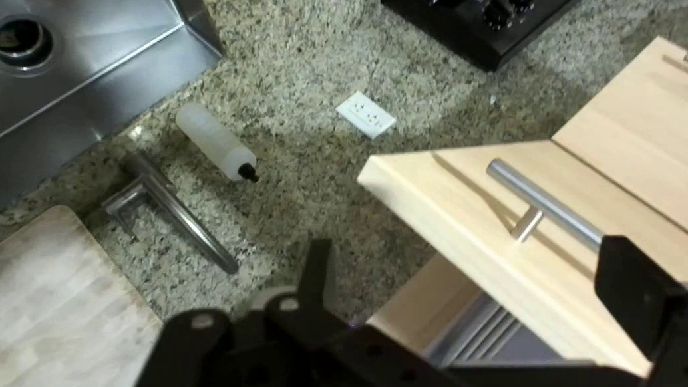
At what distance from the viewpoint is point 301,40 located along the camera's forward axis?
1.040 metres

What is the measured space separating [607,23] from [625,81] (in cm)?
57.7

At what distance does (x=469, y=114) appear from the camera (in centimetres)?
99.3

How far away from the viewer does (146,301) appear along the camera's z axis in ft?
2.735

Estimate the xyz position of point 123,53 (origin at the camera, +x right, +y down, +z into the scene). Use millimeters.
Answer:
(-408, -260, 949)

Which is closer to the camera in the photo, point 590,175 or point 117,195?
point 590,175

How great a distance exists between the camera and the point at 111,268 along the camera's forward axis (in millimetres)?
827

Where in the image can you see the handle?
(549, 204)

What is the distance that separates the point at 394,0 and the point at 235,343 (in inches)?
43.60

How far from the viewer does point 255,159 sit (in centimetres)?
89.2

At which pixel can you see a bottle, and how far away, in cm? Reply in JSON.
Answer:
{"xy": [215, 141], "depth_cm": 90.3}

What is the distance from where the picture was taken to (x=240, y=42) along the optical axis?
934mm

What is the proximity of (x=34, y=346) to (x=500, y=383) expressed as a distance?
87.0 cm

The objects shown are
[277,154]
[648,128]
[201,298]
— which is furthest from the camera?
[277,154]

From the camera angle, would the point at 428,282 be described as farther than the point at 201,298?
No

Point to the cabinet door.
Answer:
[468,235]

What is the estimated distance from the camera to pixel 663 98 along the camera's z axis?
0.615 m

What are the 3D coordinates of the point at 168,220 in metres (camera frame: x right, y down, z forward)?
(-0.318, 0.050, 0.912)

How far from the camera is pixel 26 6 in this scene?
792mm

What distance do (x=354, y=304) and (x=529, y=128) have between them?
1.656ft
